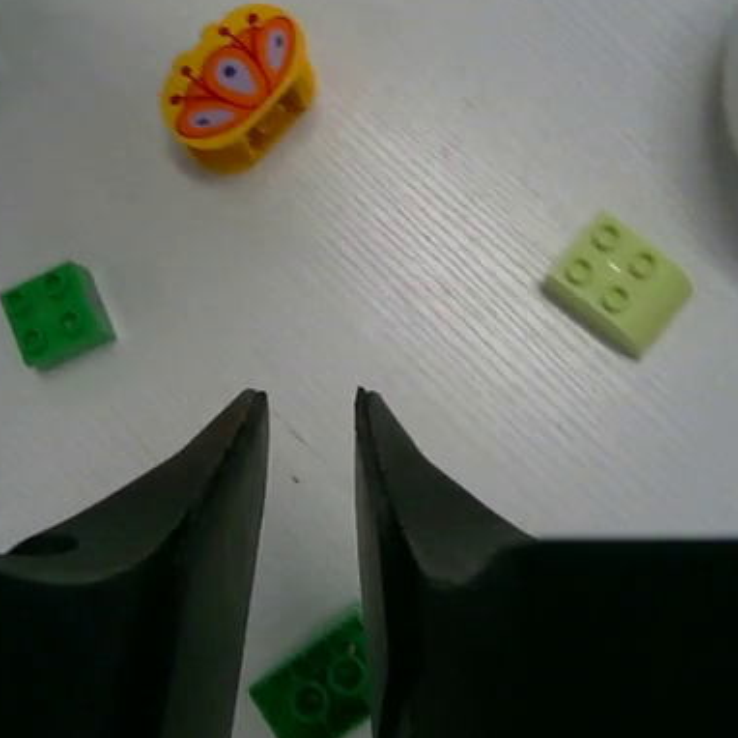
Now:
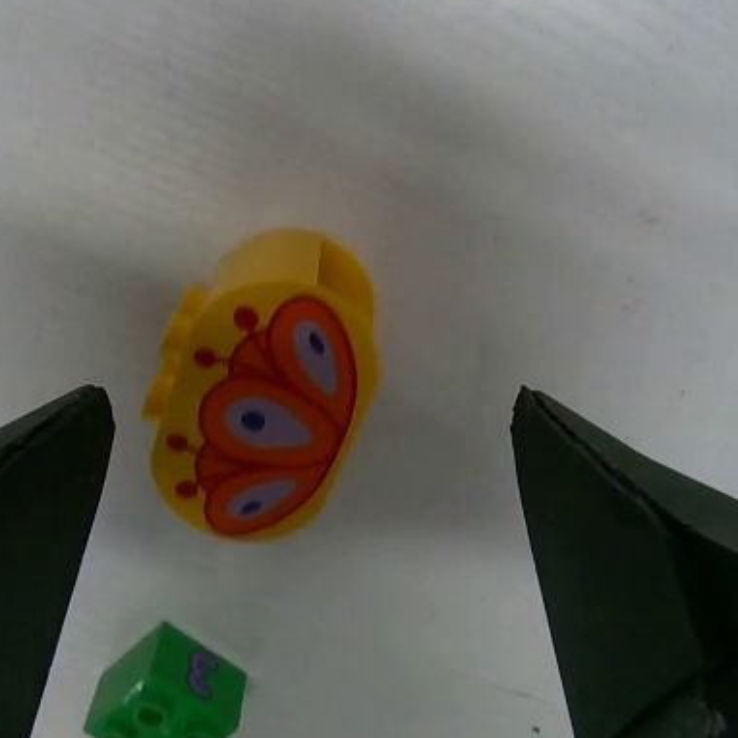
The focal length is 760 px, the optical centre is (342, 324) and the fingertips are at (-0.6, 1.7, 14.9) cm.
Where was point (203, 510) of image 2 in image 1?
[178, 116]
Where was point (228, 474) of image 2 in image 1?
[202, 97]
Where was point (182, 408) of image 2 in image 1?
[198, 54]
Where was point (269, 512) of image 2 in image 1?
[210, 128]
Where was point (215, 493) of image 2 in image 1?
[189, 107]
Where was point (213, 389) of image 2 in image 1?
[219, 49]
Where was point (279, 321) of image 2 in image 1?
[267, 25]
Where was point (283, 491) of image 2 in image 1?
[223, 117]
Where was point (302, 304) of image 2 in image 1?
[281, 21]
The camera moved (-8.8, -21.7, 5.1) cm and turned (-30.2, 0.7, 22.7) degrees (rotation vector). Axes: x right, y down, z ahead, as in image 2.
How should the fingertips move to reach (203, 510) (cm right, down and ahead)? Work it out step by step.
Same point in image 1: (178, 116)
Lens distortion: small
Without the rotation = (178, 116) rotated by (30.2, -0.7, -22.7) degrees = (-75, -307)
Disparity in y = -307 - 510 = -817 px
Pixels from centre = -307 - 324 = -631 px
Depth = (focal length · move down - pixels from centre · move ahead) / disparity = (760 · (-21.7) - (-631) · 5.1) / (-817) = (-16492 - (-3218.1)) / (-817) = -13273.9 / (-817) = 16.2 cm
Right of the camera = (x - centre x) · depth / focal length = (203 - 342) · 16.2 / 760 = -3.0 cm
Down from the camera = (y - centre y) · depth / focal length = (510 - 324) · 16.2 / 760 = 4.0 cm
From the fingertips = (right, down, depth) - fingertips = (-3.0, 4.0, 16.2) - (-0.6, 1.7, 14.9) = (-2.4, 2.3, 1.3) cm
Is that point where the fingertips would close? no
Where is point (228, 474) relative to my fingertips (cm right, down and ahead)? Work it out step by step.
Same point in image 1: (202, 97)
Lens distortion: small
Without the rotation = (202, 97) rotated by (30.2, -0.7, -22.7) degrees = (-62, -353)
Disparity in y = -353 - 474 = -827 px
Pixels from centre = -353 - 324 = -677 px
Depth = (focal length · move down - pixels from centre · move ahead) / disparity = (760 · (-21.7) - (-677) · 5.1) / (-827) = (-16492 - (-3452.7)) / (-827) = -13039.3 / (-827) = 15.8 cm
Right of the camera = (x - centre x) · depth / focal length = (228 - 342) · 15.8 / 760 = -2.4 cm
Down from the camera = (y - centre y) · depth / focal length = (474 - 324) · 15.8 / 760 = 3.1 cm
From the fingertips = (right, down, depth) - fingertips = (-2.4, 3.1, 15.8) - (-0.6, 1.7, 14.9) = (-1.8, 1.4, 0.9) cm
Is that point where the fingertips would close? maybe
